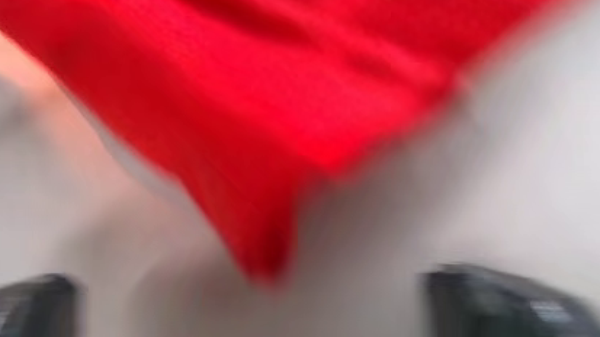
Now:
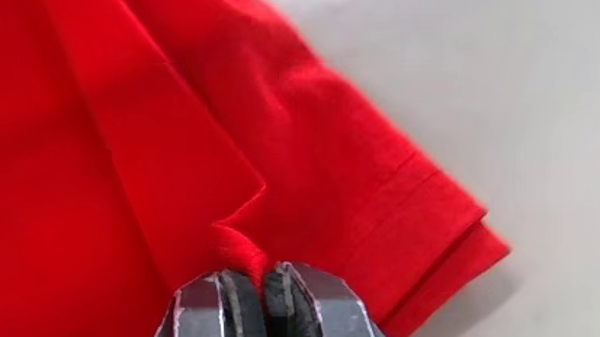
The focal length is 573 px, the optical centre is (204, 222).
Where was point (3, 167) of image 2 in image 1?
out of view
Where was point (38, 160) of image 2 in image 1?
out of view
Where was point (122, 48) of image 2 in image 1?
out of view
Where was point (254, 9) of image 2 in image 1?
out of view
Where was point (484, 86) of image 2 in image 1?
out of view
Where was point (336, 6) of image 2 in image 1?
out of view
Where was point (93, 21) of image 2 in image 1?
out of view
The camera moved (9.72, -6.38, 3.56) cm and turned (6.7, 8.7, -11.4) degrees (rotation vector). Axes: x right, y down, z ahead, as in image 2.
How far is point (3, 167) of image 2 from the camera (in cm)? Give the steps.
Match in image 1: out of view, so can't triangulate
Depth ≈ 12.9 cm
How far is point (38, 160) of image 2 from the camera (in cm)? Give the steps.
Match in image 1: out of view, so can't triangulate
Depth ≈ 12.9 cm
